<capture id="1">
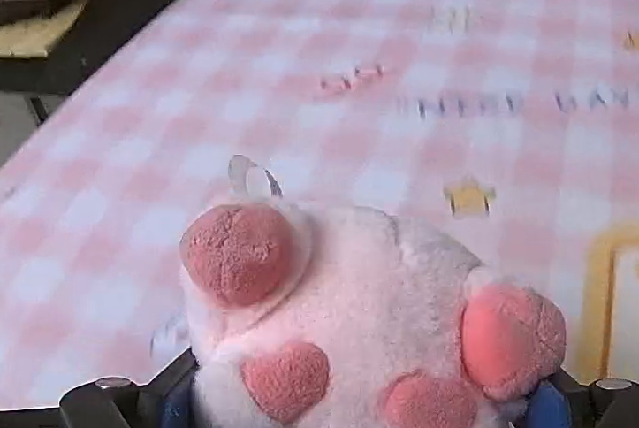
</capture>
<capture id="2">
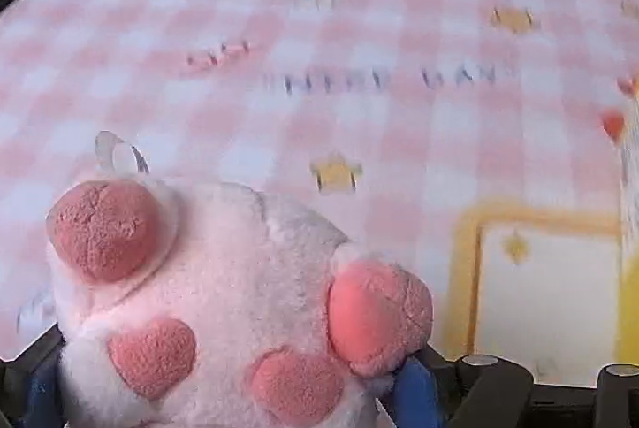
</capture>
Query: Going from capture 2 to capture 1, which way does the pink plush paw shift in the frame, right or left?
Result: right
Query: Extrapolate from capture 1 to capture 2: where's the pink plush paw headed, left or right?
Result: left
